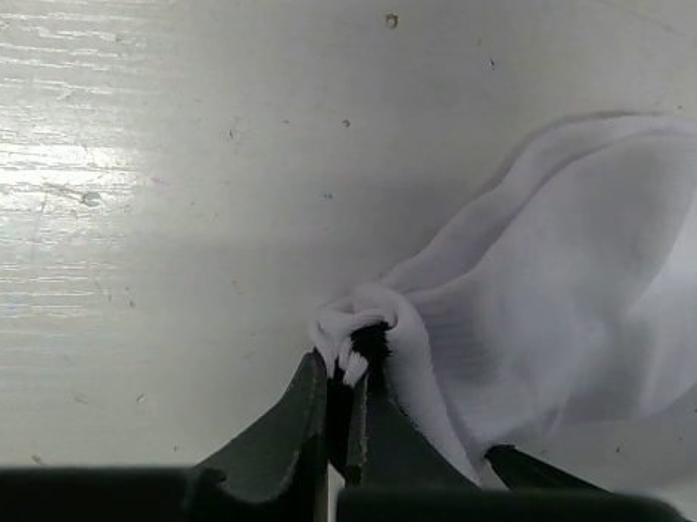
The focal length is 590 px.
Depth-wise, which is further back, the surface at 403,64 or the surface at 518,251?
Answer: surface at 518,251
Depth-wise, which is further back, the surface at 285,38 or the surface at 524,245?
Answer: surface at 524,245
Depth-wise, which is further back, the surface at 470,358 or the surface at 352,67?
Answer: surface at 470,358
